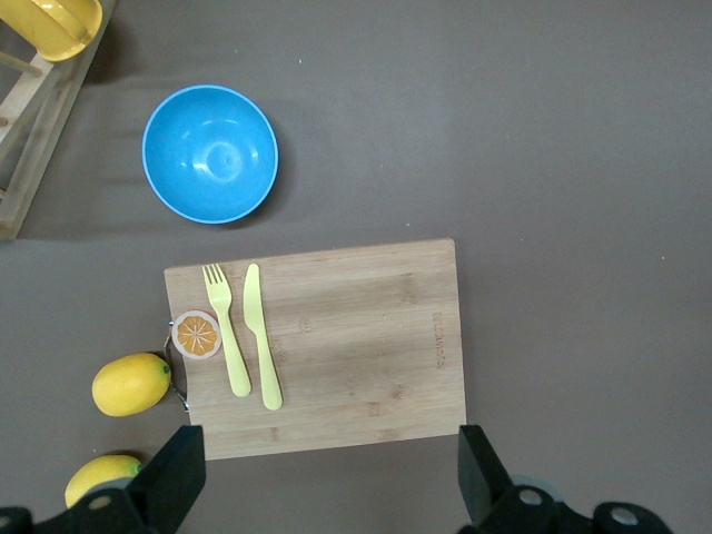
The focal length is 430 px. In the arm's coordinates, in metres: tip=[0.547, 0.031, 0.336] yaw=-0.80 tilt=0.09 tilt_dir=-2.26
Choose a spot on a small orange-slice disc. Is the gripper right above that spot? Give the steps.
Small orange-slice disc: at (196, 330)
Spot straight below the gripper: (347, 274)
Offset right in the image ≈ -0.173 m
Offset up in the image ≈ -0.061 m
Image right, in the arm's axes = (cos(yaw), sin(yaw)) = (cos(-0.80), sin(-0.80)) = (0.697, -0.717)
Image up, in the arm's axes = (-sin(yaw), cos(yaw)) = (0.717, 0.697)
Move = offset right * image right + offset up * image up = -0.173 * (0.697, -0.717) + (-0.061) * (0.717, 0.697) = (-0.164, 0.082) m
Goal = tip + move = (0.547, 0.031) + (-0.164, 0.082) = (0.383, 0.113) m
Length of the move = sqrt((-0.164)^2 + 0.082^2) = 0.183 m
Lined up (within 0.02 m)? 0.183 >= 0.02, so no
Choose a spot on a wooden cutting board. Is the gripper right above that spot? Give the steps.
Wooden cutting board: at (362, 319)
Spot straight below the gripper: (347, 274)
Offset right in the image ≈ 0.015 m
Offset up in the image ≈ -0.052 m
Image right, in the arm's axes = (cos(yaw), sin(yaw)) = (cos(-0.80), sin(-0.80)) = (0.697, -0.717)
Image up, in the arm's axes = (-sin(yaw), cos(yaw)) = (0.717, 0.697)
Move = offset right * image right + offset up * image up = 0.015 * (0.697, -0.717) + (-0.052) * (0.717, 0.697) = (-0.027, -0.047) m
Goal = tip + move = (0.547, 0.031) + (-0.027, -0.047) = (0.520, -0.016) m
Length of the move = sqrt((-0.027)^2 + (-0.047)^2) = 0.054 m
Lined up (within 0.02 m)? 0.054 >= 0.02, so no
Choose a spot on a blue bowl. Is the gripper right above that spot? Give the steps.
Blue bowl: at (211, 158)
Spot straight below the gripper: (347, 274)
Offset right in the image ≈ -0.145 m
Offset up in the image ≈ 0.131 m
Image right, in the arm's axes = (cos(yaw), sin(yaw)) = (cos(-0.80), sin(-0.80)) = (0.697, -0.717)
Image up, in the arm's axes = (-sin(yaw), cos(yaw)) = (0.717, 0.697)
Move = offset right * image right + offset up * image up = -0.145 * (0.697, -0.717) + 0.131 * (0.717, 0.697) = (-0.007, 0.195) m
Goal = tip + move = (0.547, 0.031) + (-0.007, 0.195) = (0.540, 0.226) m
Length of the move = sqrt((-0.007)^2 + 0.195^2) = 0.195 m
Lined up (within 0.02 m)? 0.195 >= 0.02, so no
